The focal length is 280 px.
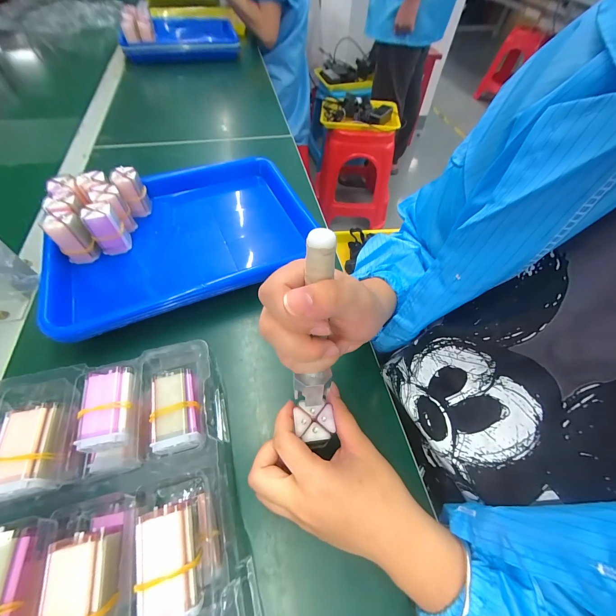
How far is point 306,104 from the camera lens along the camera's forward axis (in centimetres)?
120.9

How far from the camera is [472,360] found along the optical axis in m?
0.194

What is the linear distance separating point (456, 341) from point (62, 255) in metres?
0.437

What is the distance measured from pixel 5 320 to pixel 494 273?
0.494 meters

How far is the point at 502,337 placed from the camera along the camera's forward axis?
17.2cm

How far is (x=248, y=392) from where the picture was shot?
0.302 meters

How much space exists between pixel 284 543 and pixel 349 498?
0.085 m

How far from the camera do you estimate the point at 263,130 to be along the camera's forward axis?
1189mm

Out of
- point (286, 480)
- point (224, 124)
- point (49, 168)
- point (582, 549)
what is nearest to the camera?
point (582, 549)

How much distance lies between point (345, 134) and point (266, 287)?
1.290 m

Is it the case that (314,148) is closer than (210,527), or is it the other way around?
(210,527)

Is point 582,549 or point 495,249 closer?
point 582,549

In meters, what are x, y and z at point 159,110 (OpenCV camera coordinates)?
(-0.490, -0.652, 0.938)

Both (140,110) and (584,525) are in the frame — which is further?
(140,110)

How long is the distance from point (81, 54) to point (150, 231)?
1.074m

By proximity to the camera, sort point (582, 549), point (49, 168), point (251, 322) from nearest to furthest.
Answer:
point (582, 549) < point (251, 322) < point (49, 168)

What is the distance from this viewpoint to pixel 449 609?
0.605ft

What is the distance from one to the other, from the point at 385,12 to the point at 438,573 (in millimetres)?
1735

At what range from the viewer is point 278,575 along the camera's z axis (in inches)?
8.80

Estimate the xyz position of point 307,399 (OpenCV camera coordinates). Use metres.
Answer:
(0.000, 0.078, 0.244)

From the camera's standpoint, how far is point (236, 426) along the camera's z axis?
0.285 metres

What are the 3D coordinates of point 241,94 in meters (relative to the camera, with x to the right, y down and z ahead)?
(-0.233, -0.747, 0.995)

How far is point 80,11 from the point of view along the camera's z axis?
92.0 cm
